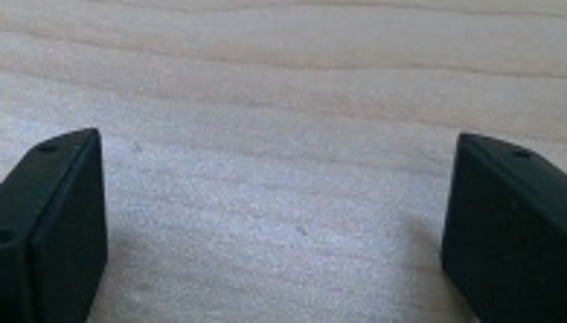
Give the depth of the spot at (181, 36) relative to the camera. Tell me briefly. Around 5.1 in.
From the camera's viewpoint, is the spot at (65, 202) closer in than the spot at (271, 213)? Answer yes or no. Yes
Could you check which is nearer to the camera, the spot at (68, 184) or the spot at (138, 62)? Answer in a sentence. The closer one is the spot at (68, 184).
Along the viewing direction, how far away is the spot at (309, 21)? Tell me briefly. Approximately 5.3 in.
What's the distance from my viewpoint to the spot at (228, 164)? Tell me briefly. About 4.6 in.
